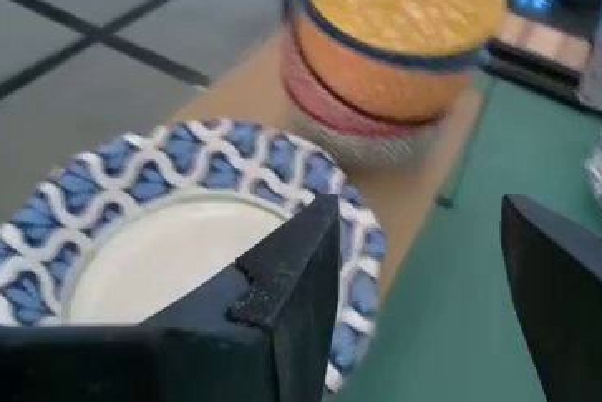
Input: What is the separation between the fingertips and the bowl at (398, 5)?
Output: 0.279 m.
